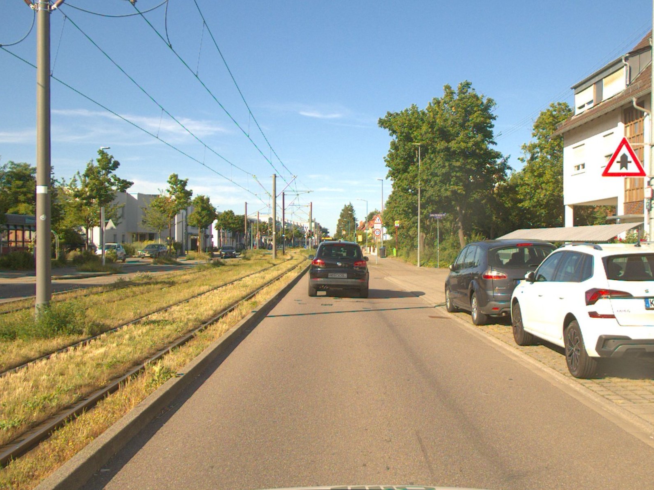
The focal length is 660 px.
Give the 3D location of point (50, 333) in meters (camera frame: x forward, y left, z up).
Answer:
(10.78, 4.44, -1.36)

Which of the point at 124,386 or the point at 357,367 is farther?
the point at 357,367

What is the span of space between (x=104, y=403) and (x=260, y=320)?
22.5 ft

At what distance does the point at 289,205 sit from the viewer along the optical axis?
255 ft

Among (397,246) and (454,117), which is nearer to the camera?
(454,117)

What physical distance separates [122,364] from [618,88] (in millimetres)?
26052

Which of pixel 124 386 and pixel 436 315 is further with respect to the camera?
pixel 436 315

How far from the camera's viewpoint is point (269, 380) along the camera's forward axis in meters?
7.53

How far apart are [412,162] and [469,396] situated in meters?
45.3

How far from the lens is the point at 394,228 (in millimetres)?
68535

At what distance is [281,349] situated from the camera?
979cm

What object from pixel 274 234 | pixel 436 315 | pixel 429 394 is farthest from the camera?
pixel 274 234

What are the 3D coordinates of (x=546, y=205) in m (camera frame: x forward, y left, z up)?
(48.72, -16.40, 2.84)

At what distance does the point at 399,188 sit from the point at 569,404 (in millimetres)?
46029

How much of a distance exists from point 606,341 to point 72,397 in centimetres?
573

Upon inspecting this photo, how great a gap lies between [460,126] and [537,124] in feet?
20.3

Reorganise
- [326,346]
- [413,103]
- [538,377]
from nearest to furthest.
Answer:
[538,377], [326,346], [413,103]

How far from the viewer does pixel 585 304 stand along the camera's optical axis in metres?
7.61

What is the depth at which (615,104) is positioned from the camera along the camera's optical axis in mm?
26458

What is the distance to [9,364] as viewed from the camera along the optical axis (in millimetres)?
8568

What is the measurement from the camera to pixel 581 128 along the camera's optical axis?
31814 mm

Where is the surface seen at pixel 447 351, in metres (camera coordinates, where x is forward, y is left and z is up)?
(9.74, -1.79, -1.50)

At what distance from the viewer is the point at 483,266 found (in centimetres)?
1277
